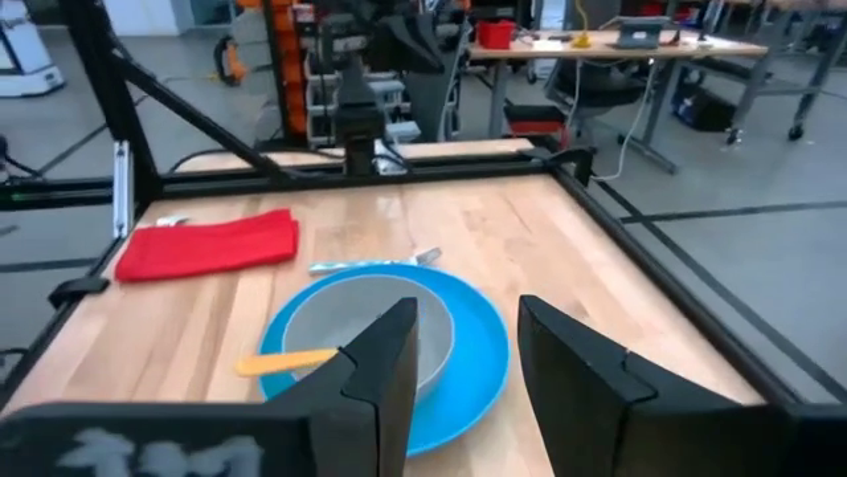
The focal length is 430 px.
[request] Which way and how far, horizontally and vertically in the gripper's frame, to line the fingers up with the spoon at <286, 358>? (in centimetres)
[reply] You'd move 12.8 centimetres left and 16.3 centimetres down.
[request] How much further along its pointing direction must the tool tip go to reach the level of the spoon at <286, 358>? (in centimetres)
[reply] Approximately 20.5 centimetres.
